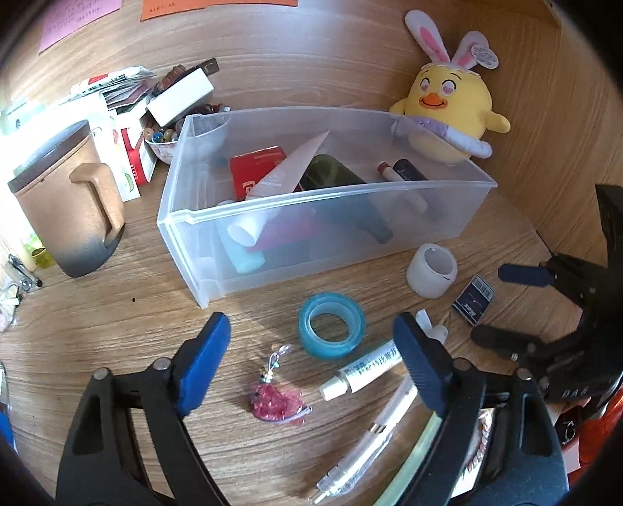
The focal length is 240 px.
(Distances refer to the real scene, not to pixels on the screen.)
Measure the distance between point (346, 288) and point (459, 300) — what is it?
0.304 feet

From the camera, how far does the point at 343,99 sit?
0.331 meters

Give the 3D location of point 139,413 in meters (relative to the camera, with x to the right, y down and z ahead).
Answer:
(-0.103, 0.097, 0.090)

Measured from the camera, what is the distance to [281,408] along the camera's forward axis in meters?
0.107

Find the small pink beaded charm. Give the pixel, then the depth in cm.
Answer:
(277, 401), 11.0 cm

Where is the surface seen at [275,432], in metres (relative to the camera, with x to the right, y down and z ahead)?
(-0.020, 0.096, 0.101)

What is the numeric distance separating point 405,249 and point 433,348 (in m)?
0.133

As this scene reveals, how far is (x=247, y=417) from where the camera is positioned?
10.4cm

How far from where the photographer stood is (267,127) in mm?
220

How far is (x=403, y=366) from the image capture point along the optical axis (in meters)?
0.131

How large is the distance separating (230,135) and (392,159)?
8.30 inches

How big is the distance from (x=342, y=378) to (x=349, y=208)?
0.299 feet

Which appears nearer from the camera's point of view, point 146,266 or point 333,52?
point 146,266

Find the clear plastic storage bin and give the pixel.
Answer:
(327, 218)

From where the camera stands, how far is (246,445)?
9.3 centimetres

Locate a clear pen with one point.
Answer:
(362, 455)

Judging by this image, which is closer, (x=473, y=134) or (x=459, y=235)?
(x=459, y=235)

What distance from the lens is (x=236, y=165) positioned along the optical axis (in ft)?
0.684

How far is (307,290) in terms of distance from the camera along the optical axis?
16.5cm

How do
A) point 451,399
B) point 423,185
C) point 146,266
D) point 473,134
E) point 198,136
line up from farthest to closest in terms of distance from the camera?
1. point 473,134
2. point 198,136
3. point 146,266
4. point 423,185
5. point 451,399
